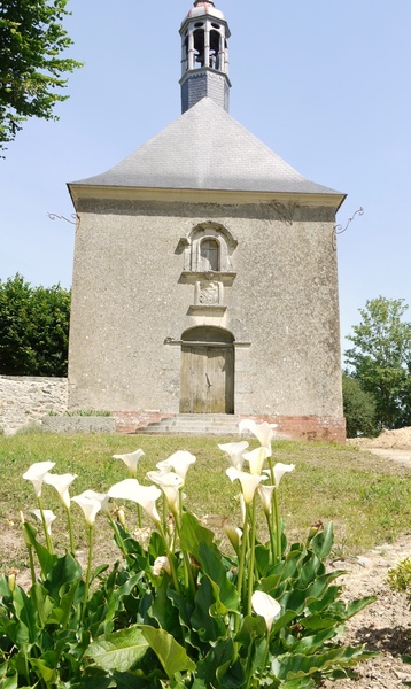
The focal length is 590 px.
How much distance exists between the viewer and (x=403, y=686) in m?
2.34

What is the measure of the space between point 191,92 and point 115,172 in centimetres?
560

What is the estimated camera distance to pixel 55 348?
20297mm

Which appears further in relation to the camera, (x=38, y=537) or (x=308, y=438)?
(x=308, y=438)

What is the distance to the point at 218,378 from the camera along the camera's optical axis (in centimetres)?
1569

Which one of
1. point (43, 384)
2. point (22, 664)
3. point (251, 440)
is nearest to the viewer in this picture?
point (22, 664)

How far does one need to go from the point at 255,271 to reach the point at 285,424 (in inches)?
162

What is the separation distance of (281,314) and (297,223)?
260 cm

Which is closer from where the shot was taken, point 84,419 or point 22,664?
point 22,664

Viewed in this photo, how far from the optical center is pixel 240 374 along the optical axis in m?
15.4

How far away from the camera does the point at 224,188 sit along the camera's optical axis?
15.9m

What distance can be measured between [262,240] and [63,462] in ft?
33.4

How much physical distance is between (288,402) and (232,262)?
400 cm

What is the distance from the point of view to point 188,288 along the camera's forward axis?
51.4 ft

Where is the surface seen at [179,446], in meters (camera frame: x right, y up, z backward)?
(-0.44, -1.75, -10.20)

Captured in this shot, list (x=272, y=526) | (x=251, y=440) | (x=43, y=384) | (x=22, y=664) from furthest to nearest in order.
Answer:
(x=43, y=384) > (x=251, y=440) > (x=272, y=526) > (x=22, y=664)

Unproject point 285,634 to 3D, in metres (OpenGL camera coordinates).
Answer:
(0.29, -1.04, -2.13)

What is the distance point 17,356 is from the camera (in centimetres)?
2038

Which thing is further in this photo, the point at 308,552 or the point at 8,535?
the point at 8,535

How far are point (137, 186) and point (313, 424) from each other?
305 inches

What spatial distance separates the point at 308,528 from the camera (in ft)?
15.4

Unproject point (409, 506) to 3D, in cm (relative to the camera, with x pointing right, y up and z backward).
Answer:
(198, -158, -577)

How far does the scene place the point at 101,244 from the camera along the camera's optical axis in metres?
15.8
